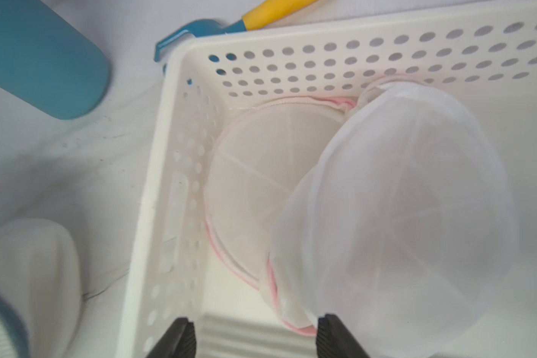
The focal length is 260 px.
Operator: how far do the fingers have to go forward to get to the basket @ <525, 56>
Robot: 125 mm
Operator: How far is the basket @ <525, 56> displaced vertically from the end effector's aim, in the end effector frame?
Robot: up 82 mm
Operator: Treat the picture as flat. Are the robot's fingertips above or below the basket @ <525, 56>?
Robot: below
